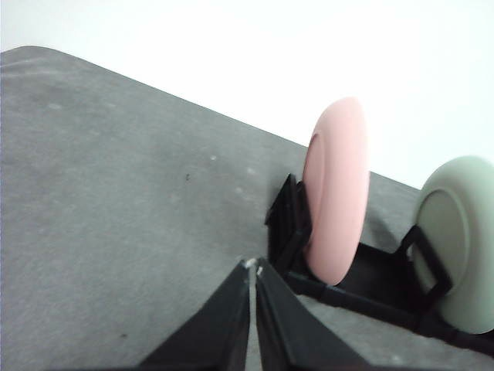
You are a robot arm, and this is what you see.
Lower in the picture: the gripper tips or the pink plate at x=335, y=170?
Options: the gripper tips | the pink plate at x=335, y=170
the gripper tips
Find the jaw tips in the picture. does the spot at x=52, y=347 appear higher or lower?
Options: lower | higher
lower
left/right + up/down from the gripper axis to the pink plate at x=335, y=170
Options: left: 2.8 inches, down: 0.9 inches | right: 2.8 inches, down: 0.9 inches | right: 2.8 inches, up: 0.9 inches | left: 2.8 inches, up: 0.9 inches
right: 2.8 inches, down: 0.9 inches
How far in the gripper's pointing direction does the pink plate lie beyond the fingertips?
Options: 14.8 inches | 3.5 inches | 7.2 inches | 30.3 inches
7.2 inches
